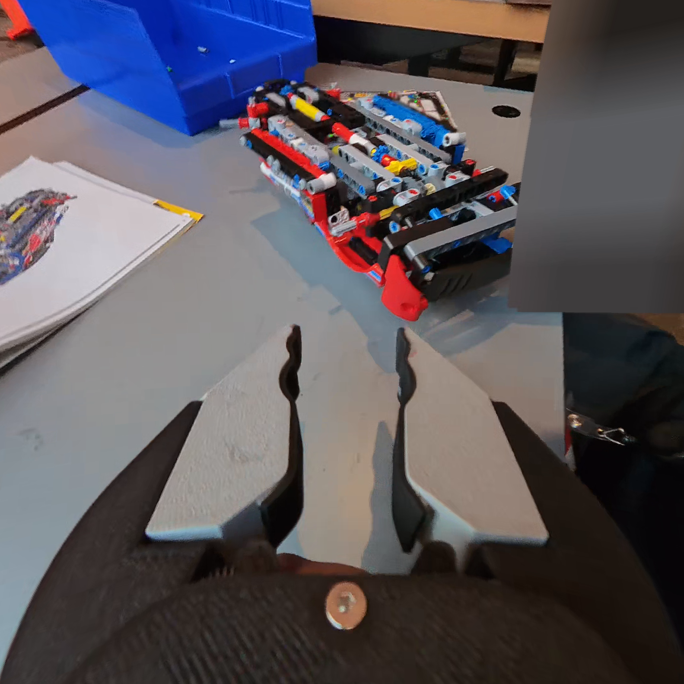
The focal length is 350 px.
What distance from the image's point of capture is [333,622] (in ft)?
0.152

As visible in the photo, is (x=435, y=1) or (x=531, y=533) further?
(x=435, y=1)

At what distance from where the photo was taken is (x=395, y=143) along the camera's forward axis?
251mm

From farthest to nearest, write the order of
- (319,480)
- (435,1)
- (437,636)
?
(435,1) → (319,480) → (437,636)

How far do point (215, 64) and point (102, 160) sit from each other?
275 millimetres

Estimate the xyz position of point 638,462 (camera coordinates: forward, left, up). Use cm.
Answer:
(19.9, -17.7, -7.3)

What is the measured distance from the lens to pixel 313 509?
167mm

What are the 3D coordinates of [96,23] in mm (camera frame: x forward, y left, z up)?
(361, 236, 303)

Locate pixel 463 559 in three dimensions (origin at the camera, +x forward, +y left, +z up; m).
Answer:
(0.062, -0.023, -0.041)

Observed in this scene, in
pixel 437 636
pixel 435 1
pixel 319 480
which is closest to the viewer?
pixel 437 636

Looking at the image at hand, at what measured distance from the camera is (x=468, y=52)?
2338 millimetres

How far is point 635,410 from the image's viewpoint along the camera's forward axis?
0.803 feet

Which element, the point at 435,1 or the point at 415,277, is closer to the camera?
the point at 415,277

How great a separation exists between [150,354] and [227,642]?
21.1cm

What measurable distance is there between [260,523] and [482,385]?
0.580 ft

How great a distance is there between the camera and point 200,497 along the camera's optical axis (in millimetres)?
67

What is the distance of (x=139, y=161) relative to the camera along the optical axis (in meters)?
0.369

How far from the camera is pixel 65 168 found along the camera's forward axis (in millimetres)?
353

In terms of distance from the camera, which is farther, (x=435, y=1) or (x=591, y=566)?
(x=435, y=1)

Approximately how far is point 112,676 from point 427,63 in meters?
0.689

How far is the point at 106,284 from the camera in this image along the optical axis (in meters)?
0.259

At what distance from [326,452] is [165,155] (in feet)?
1.179

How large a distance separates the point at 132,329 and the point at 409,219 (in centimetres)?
19.1
